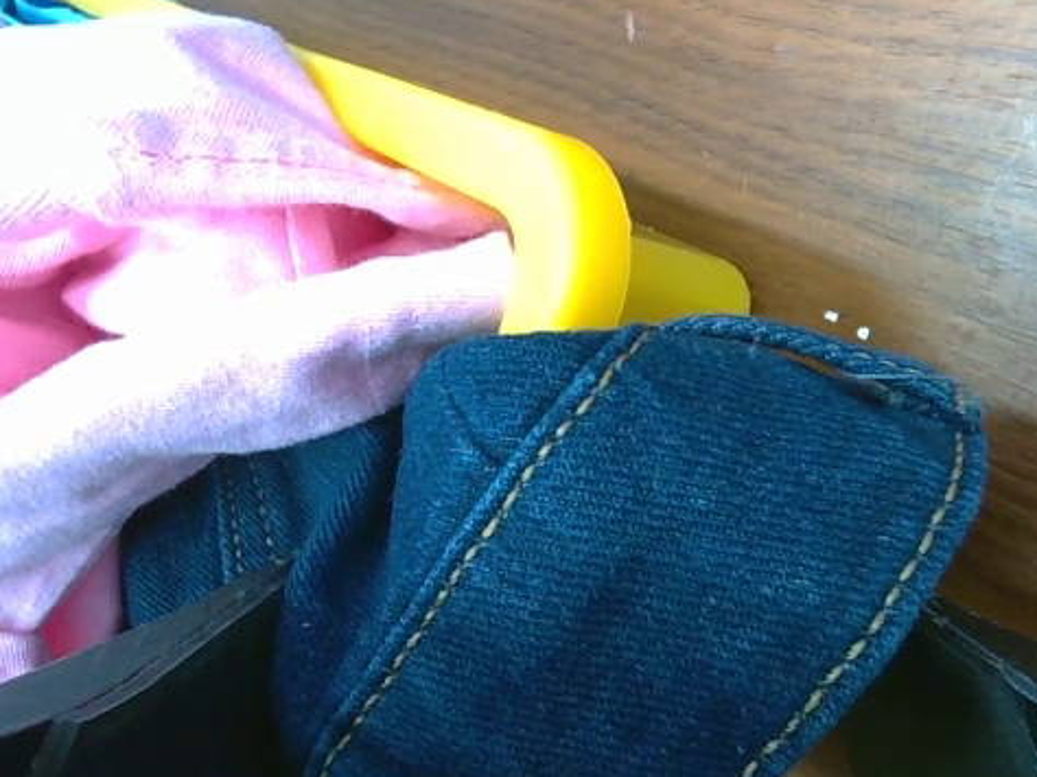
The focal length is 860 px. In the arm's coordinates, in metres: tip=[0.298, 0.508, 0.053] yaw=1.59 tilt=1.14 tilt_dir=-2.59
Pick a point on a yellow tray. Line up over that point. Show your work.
Yellow tray: pixel (561, 209)
Where the gripper would land: (704, 553)
Error right in the image: about 0.030 m (as if seen from straight overhead; perspective puts the point's pixel left of the landing spot)
Error up in the image: about 0.049 m
Image right, in the arm's axes = (cos(yaw), sin(yaw)) = (cos(1.59), sin(1.59)) = (-0.019, 1.000)
Image up, in the arm's axes = (-sin(yaw), cos(yaw)) = (-1.000, -0.019)
Move = error right * image right + error up * image up = 0.030 * (-0.019, 1.000) + 0.049 * (-1.000, -0.019) = (-0.050, 0.029) m
Target = tip + move = (0.298, 0.508) + (-0.050, 0.029) = (0.248, 0.537) m
Distance to move = sqrt((-0.050)^2 + 0.029^2) = 0.058 m
Lined up before the move (within 0.02 m)? 0.058 >= 0.02, so no
